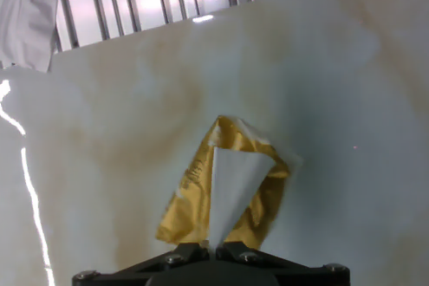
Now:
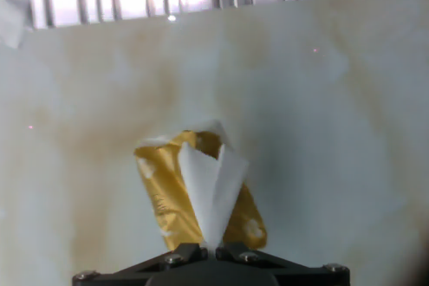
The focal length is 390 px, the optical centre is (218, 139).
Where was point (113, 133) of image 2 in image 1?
[145, 143]
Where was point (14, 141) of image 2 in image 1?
[55, 159]
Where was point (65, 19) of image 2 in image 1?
[88, 38]
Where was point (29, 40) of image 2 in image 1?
[57, 63]
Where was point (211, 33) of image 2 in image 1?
[230, 32]
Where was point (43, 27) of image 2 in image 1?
[69, 48]
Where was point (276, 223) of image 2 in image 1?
[318, 219]
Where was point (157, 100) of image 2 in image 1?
[183, 106]
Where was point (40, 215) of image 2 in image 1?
[86, 227]
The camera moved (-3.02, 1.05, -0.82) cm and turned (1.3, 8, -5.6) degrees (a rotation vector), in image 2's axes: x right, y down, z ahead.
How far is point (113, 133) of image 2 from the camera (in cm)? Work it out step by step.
Match in image 1: (145, 143)
Lens distortion: small
Corrected for the turn = (145, 143) rotated by (-1.3, -8, 5.6) degrees = (86, 142)
Shift in x = 86 - 113 = -27 px
Pixels from centre = 86 - 218 = -132 px
Depth = (focal length × move right - pixels from centre × move ahead) / shift = (390 × (-3.02) - (-132) × (-0.82)) / (-27) = (-1177.8 - 108.24) / (-27) = -1286.04 / (-27) = 47.6 cm
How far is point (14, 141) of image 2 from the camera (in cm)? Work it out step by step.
Match in image 1: (55, 159)
Lens distortion: small
Corrected for the turn = (55, 159) rotated by (-1.3, -8, 5.6) degrees = (-15, 150)
Shift in x = -15 - 14 = -29 px
Pixels from centre = -15 - 218 = -233 px
Depth = (focal length × move right - pixels from centre × move ahead) / shift = (390 × (-3.02) - (-233) × (-0.82)) / (-29) = (-1177.8 - 191.06) / (-29) = -1368.86 / (-29) = 47.2 cm
